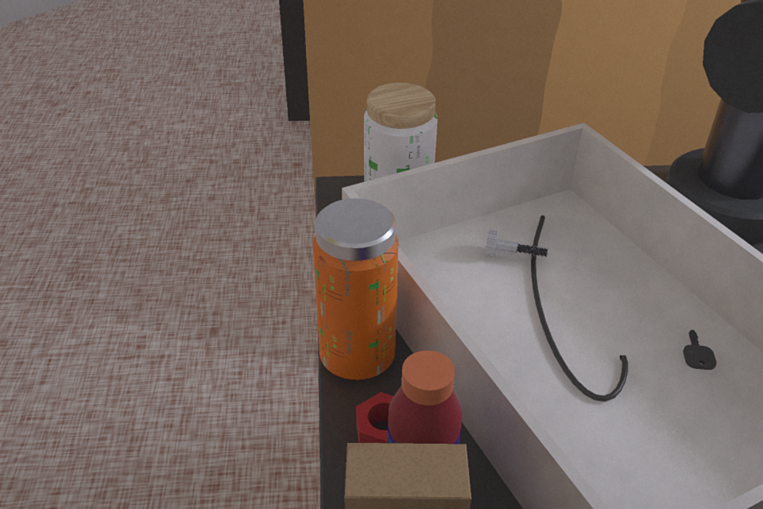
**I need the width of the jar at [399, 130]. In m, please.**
0.065

